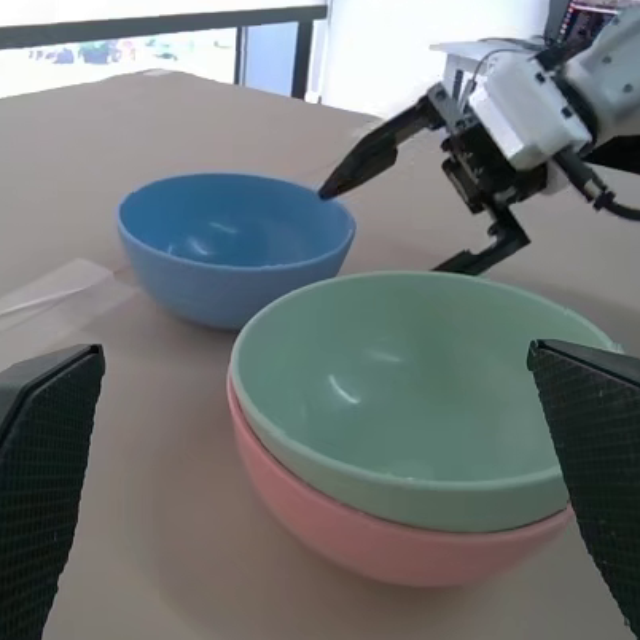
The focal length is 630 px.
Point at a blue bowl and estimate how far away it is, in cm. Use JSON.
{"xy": [217, 242], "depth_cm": 42.0}
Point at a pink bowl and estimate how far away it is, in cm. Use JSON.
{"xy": [382, 551], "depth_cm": 18.9}
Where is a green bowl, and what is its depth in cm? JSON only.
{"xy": [382, 384], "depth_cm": 29.1}
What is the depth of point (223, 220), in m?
0.42
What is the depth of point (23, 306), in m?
0.38
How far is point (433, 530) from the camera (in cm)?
18.1
